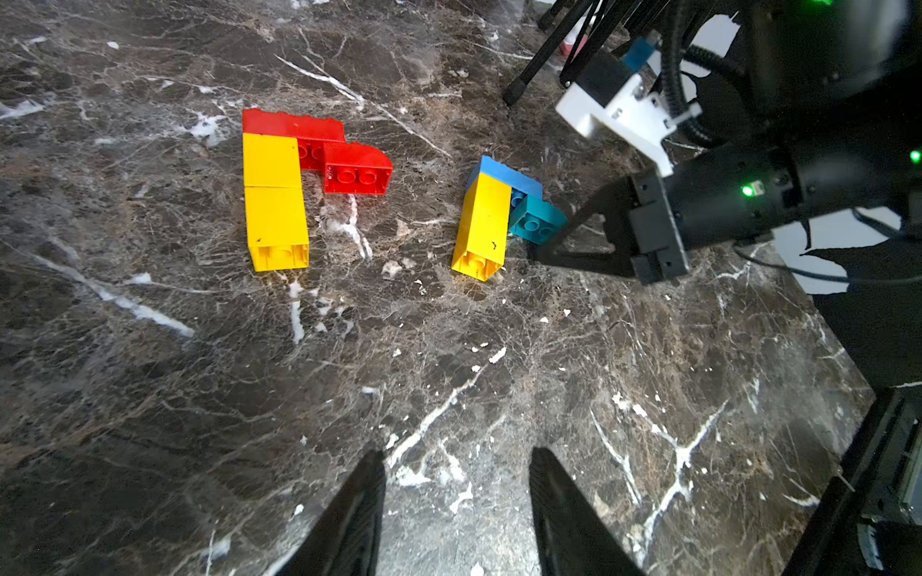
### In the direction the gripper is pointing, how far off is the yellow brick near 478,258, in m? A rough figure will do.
0.17 m.

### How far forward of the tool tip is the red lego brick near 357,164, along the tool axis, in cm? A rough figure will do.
The red lego brick near 357,164: 18 cm.

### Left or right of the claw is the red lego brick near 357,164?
Pretty sure it's left.

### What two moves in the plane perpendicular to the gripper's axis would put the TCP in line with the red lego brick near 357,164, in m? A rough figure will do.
The gripper should go 0.07 m to the left and 0.05 m up.

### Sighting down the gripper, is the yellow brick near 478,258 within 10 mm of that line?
No

